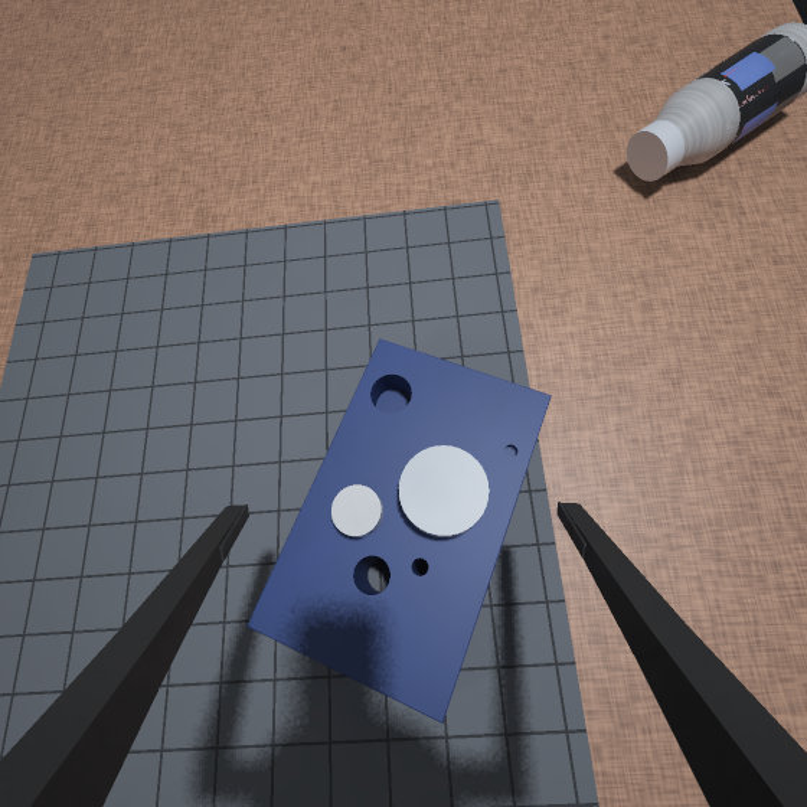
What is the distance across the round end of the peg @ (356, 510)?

2.2 cm

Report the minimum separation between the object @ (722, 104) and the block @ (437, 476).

16.7 cm

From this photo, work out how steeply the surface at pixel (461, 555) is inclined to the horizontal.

0 deg

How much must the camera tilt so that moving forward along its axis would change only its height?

20 deg

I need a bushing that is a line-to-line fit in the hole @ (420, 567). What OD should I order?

0.7 cm

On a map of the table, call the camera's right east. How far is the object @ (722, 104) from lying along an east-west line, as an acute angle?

35 deg

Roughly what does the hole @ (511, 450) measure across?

0.6 cm

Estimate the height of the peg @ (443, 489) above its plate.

1.2 cm

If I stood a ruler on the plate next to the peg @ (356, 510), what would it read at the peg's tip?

0.9 cm

